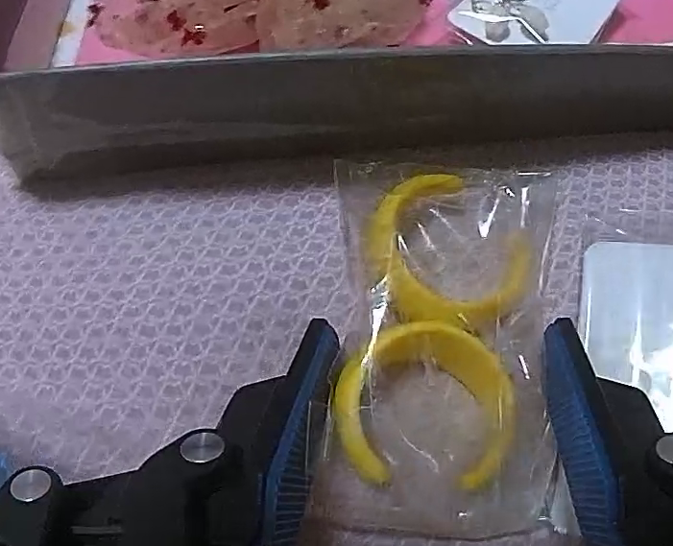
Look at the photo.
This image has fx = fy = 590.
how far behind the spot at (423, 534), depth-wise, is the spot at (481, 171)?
3 centimetres
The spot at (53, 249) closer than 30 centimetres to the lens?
yes
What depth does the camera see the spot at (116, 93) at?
12 centimetres
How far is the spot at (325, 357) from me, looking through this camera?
11 centimetres
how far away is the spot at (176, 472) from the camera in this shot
8 centimetres
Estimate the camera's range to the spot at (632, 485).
7 centimetres
